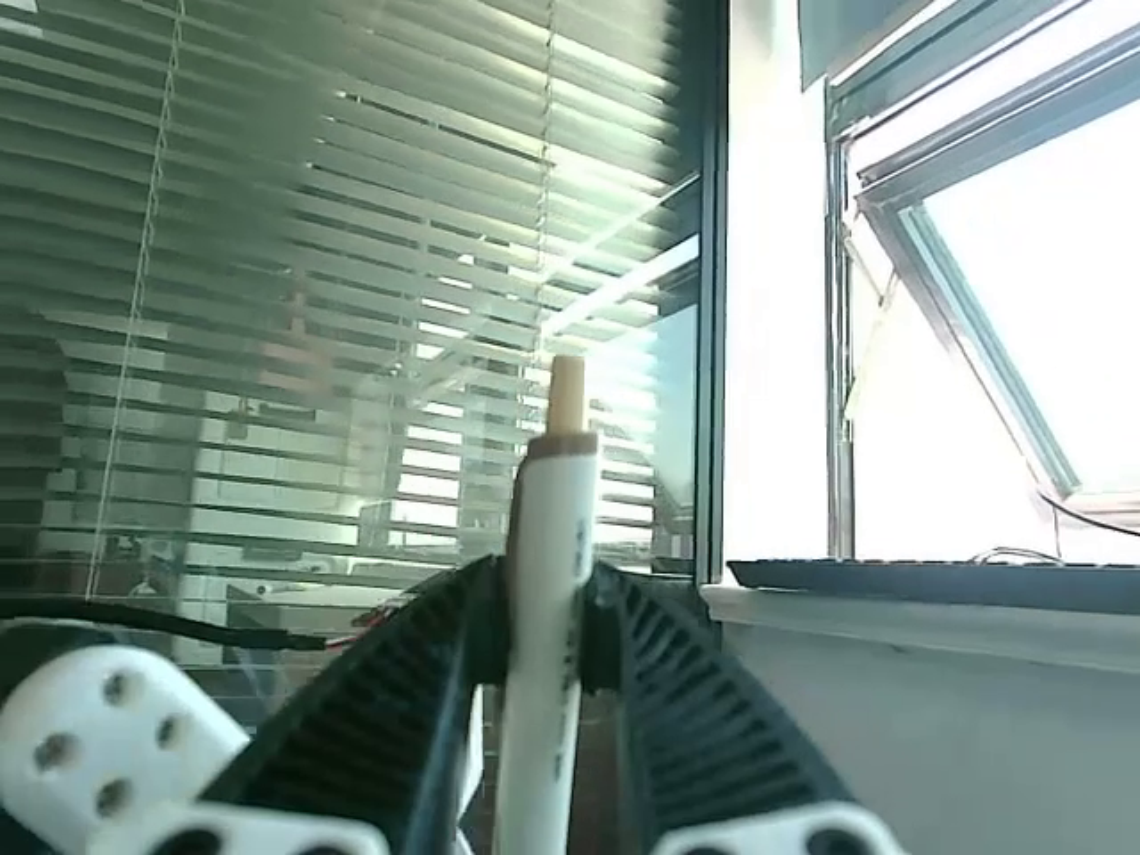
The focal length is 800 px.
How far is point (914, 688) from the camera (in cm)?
54.5
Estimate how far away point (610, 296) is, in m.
0.764
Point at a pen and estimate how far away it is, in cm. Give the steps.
Pixel: (549, 517)
Opposite edges: (509, 603), (584, 609)
Span in the image = sqrt((584 - 509)^2 + (609 - 603)^2) = 75 px
Physical span ≈ 1.1 cm
Distance = focal length * physical span / span in the image = 800 * 1.1 / 75 = 11.7 cm
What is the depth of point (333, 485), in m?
0.629
